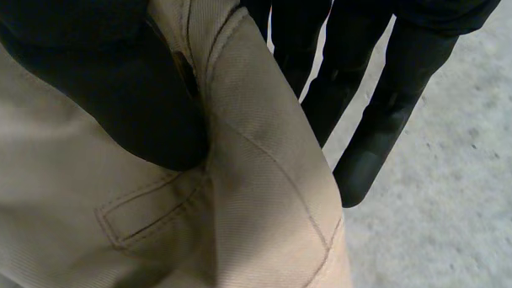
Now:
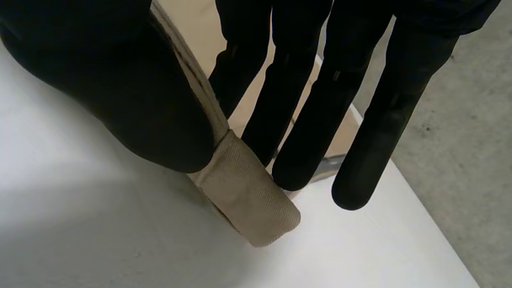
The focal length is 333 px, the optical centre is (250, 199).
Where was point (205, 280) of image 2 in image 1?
out of view
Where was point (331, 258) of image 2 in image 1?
out of view
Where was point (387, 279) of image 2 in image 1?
out of view
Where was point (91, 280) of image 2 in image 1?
out of view
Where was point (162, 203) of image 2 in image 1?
out of view
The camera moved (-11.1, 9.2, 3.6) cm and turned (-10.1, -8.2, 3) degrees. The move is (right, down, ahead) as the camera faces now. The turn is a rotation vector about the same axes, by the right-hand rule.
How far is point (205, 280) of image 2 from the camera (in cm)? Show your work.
In image 1: out of view, so can't triangulate
Depth: about 17.4 cm
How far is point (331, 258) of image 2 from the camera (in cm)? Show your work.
In image 1: out of view, so can't triangulate
Depth: about 26.4 cm
